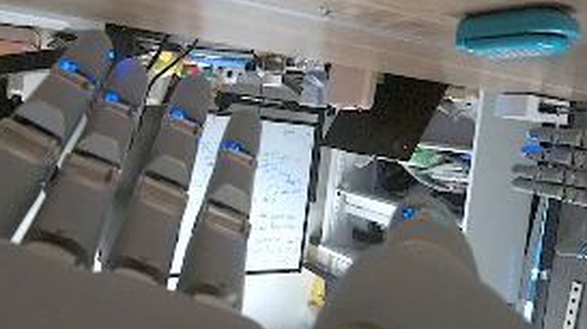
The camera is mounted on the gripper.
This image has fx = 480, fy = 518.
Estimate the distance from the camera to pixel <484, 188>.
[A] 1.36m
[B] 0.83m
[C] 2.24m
[C] 2.24m
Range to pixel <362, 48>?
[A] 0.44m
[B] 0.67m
[B] 0.67m
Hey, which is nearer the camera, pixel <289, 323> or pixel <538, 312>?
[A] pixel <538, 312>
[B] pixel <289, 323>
[A] pixel <538, 312>
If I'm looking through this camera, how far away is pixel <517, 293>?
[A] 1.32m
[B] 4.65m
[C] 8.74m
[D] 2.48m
[D] 2.48m
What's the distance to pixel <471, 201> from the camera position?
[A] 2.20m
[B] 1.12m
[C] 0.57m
[A] 2.20m
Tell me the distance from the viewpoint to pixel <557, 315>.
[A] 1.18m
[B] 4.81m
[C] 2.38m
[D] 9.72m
[C] 2.38m
